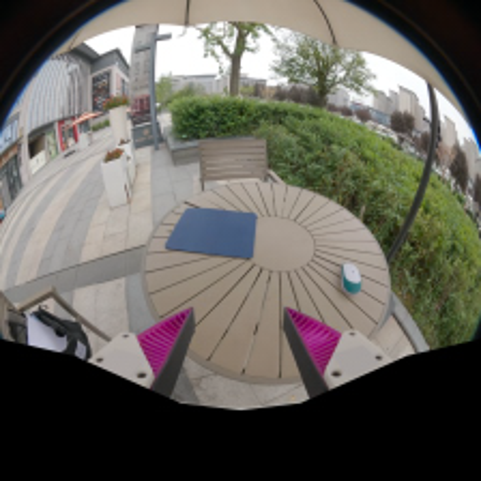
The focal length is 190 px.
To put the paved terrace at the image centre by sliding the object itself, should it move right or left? Right.
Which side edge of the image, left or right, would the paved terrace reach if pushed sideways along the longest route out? Right.
